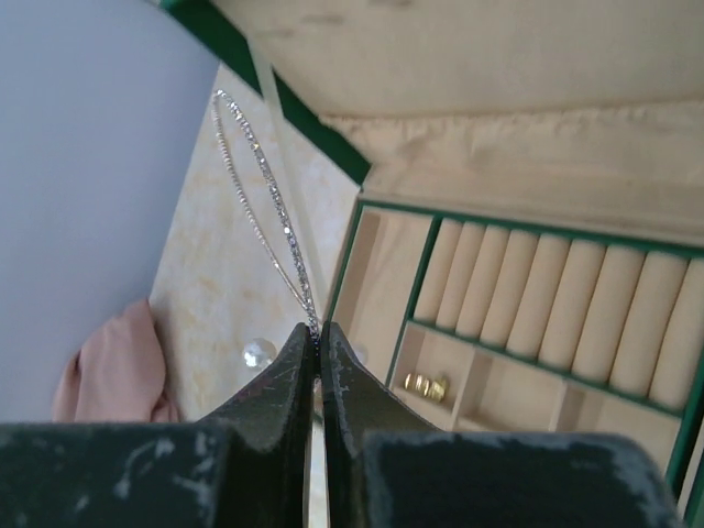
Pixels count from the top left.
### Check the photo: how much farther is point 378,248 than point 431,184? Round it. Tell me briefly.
5 cm.

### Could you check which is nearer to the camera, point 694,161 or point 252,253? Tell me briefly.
Point 694,161 sits closer.

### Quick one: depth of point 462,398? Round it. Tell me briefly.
That's 26 cm.

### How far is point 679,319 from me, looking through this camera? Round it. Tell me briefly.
Close to 20 cm.

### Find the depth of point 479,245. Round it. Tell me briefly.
Somewhere near 27 cm.

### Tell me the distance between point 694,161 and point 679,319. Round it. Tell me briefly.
Approximately 6 cm.

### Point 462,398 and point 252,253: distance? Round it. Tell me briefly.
Best guess: 33 cm.

